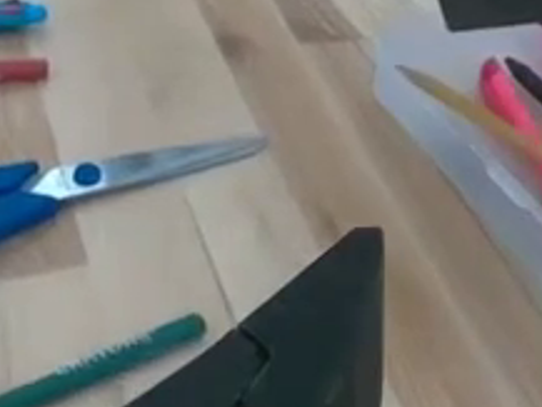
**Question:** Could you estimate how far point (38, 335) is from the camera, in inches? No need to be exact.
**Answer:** 11in.

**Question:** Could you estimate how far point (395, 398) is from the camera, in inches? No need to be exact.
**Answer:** 12in.

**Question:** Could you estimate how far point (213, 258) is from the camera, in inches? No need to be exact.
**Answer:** 13in.

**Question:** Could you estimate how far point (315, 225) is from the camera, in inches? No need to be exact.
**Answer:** 13in.

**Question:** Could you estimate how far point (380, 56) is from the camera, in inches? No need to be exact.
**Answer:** 15in.

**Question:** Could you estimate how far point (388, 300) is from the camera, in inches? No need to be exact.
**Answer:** 13in.

